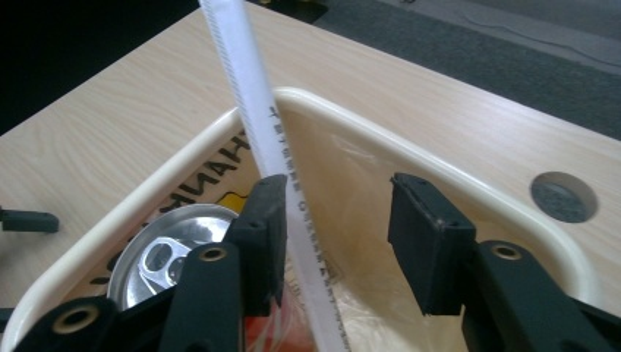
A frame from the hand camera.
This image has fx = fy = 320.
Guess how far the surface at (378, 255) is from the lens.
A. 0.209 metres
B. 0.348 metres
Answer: A
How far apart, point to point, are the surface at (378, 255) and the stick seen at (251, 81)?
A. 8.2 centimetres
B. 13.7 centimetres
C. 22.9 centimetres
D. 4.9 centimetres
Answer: B
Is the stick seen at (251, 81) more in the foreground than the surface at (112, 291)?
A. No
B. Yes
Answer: A
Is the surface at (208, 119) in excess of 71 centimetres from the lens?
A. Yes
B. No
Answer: B
